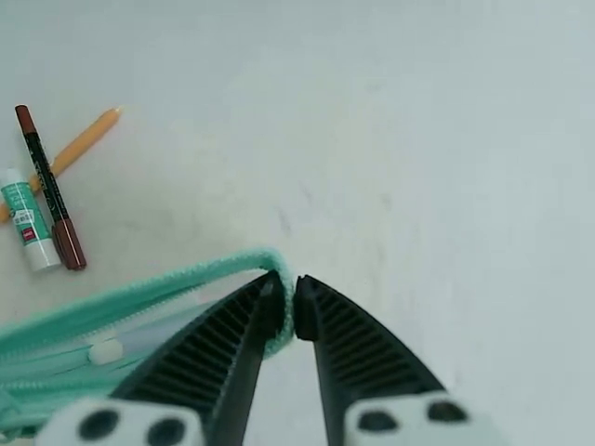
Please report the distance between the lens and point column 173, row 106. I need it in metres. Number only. 0.353
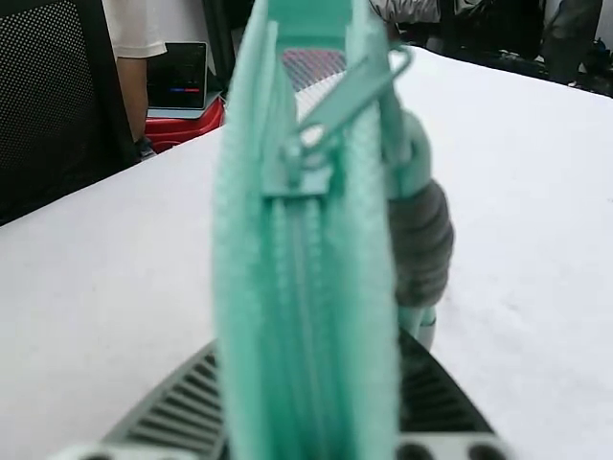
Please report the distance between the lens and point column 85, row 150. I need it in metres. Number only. 0.555
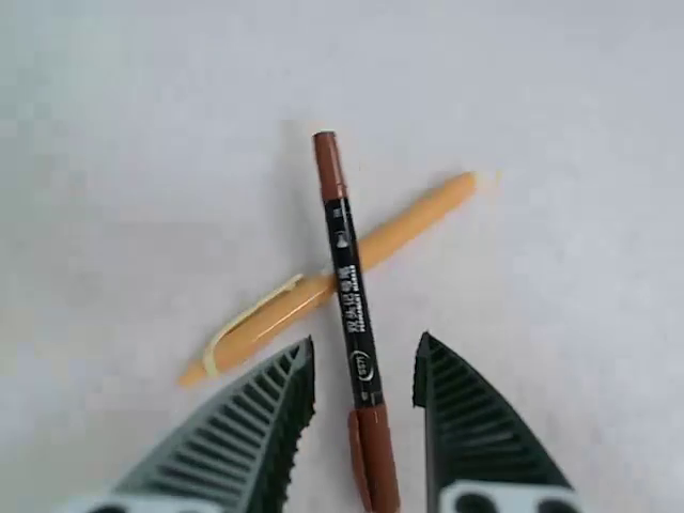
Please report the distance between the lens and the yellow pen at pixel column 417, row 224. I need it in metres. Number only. 0.201
